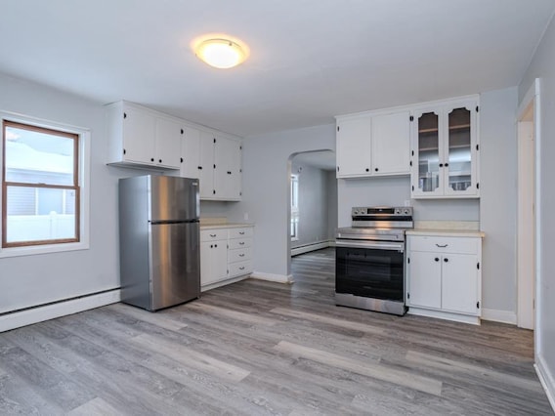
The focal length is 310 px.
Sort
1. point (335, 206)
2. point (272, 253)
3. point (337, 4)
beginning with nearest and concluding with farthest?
point (337, 4)
point (272, 253)
point (335, 206)

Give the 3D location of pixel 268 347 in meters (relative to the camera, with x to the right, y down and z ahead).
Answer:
(-0.08, 1.19, 2.67)

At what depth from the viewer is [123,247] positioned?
3.94 meters

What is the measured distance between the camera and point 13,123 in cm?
317

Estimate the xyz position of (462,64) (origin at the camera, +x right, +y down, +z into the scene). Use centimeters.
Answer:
(163, -126, 272)

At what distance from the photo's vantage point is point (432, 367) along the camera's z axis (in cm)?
230

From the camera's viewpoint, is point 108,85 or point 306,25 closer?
point 306,25

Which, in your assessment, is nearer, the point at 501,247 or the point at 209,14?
the point at 209,14

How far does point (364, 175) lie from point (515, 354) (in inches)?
91.9

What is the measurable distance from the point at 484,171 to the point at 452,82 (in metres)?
1.03

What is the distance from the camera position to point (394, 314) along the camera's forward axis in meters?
3.45

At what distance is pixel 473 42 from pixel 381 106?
1465 millimetres

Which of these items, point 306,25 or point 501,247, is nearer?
point 306,25

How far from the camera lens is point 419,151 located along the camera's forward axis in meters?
3.68

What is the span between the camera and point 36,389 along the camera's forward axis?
6.82ft

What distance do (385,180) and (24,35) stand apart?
12.7 ft

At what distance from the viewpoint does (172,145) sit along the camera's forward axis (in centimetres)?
427

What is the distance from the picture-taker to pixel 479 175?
338 cm

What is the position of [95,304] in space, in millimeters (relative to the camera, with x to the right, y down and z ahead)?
(-2152, 1137, 3716)

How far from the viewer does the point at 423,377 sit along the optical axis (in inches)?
85.5

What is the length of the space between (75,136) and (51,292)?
177cm

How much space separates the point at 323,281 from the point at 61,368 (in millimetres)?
3645

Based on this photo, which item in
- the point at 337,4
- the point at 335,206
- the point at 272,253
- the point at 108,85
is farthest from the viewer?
the point at 335,206
